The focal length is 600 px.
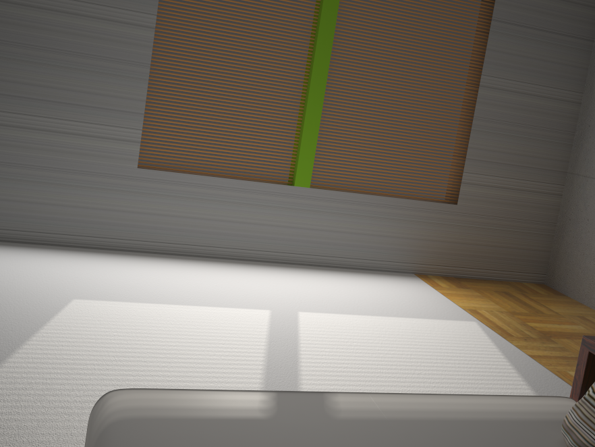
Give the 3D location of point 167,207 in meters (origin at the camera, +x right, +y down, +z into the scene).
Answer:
(-1.02, -0.13, 4.70)

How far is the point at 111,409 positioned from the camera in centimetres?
158

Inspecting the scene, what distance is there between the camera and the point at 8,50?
4.13m

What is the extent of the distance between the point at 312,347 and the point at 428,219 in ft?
7.42

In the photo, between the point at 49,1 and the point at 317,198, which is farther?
the point at 317,198

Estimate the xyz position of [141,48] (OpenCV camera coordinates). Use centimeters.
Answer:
(-117, -131, 435)

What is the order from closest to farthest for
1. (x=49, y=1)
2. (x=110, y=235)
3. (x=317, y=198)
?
1. (x=49, y=1)
2. (x=110, y=235)
3. (x=317, y=198)

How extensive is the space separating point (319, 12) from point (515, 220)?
2.63 m

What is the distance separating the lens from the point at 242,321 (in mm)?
3680

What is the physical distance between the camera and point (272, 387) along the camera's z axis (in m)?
2.94

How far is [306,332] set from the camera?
12.1 feet

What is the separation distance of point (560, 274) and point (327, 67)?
9.57 ft

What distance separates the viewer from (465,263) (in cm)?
554

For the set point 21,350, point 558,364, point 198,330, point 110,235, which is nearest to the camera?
point 21,350

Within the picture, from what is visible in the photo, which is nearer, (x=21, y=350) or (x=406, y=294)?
(x=21, y=350)

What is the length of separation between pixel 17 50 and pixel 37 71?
0.20m

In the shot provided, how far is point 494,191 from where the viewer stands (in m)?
5.44

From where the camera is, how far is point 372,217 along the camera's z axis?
518 centimetres

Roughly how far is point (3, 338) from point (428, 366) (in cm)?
225

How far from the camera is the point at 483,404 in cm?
193

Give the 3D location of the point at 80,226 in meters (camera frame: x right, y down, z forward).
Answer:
(-1.66, 0.02, 4.56)

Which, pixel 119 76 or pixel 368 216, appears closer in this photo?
pixel 119 76

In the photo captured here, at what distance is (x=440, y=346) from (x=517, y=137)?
245cm
